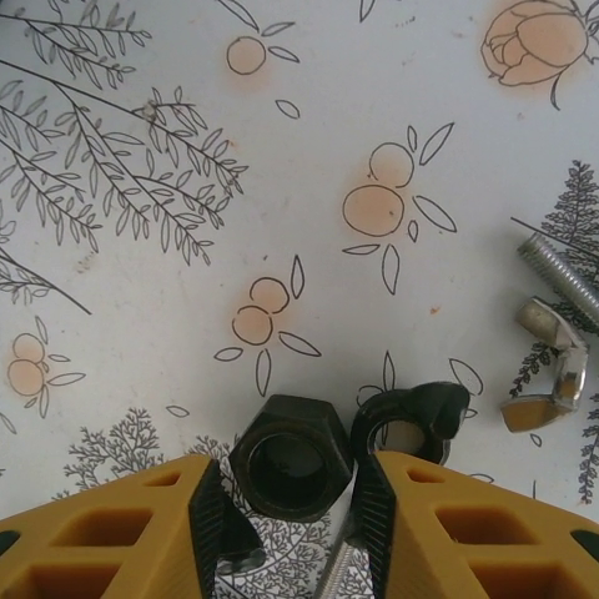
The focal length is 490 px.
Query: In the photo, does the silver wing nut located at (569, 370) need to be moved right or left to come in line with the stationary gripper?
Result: left
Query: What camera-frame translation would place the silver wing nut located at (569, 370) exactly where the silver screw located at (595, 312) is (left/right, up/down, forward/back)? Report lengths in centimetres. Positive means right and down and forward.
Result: (+0.7, -1.1, +0.2)
